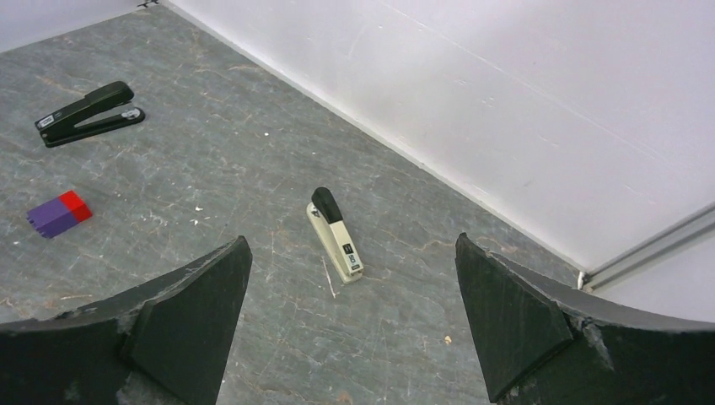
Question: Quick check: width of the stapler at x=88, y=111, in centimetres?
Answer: 6.0 centimetres

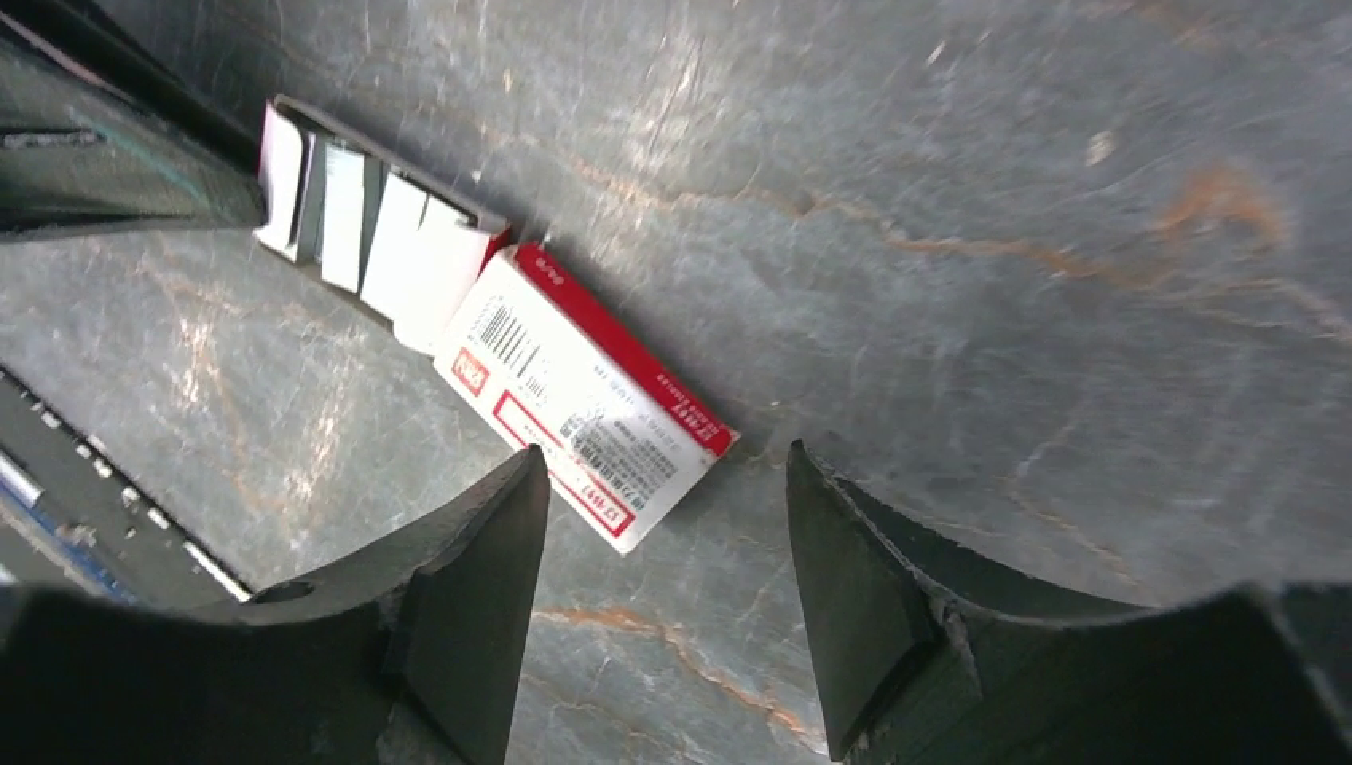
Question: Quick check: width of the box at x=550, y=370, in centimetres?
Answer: 3.8 centimetres

